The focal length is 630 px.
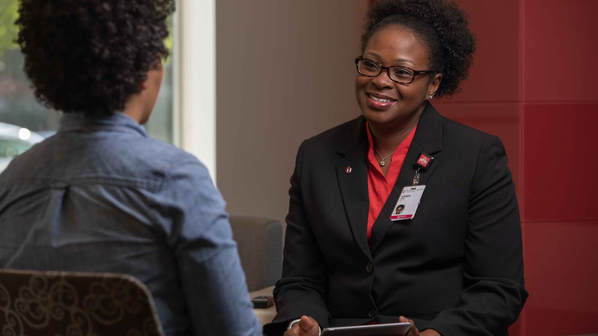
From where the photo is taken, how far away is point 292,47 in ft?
14.0

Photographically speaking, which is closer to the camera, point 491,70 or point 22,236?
point 22,236

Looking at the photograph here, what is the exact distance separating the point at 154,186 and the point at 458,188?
119 centimetres

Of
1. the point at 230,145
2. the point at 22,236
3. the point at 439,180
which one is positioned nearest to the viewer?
the point at 22,236

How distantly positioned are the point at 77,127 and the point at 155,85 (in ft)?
0.53

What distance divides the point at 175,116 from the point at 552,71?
2576mm

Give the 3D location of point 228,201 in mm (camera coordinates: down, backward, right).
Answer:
(221, -4133, -458)

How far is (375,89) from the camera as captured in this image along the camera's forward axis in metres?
2.07

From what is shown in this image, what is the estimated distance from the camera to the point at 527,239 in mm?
3086

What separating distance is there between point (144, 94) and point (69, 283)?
1.26ft

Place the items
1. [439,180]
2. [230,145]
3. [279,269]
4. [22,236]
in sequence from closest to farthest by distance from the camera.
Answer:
[22,236], [439,180], [279,269], [230,145]

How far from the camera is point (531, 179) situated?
3.06 meters

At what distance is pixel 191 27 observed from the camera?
14.1 feet

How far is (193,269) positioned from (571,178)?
2.56 meters

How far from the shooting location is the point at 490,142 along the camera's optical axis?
2037 millimetres

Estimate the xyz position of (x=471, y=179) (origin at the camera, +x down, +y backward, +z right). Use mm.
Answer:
(37, -1990, 542)

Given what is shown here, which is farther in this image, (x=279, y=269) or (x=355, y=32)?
(x=355, y=32)

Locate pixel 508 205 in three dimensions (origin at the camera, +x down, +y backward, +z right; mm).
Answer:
(118, -1995, 660)

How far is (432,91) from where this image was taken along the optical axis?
222 cm

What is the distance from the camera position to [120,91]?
1113 mm

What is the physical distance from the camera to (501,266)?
6.41 feet

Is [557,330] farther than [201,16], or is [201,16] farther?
[201,16]

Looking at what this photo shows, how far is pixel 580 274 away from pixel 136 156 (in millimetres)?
2729
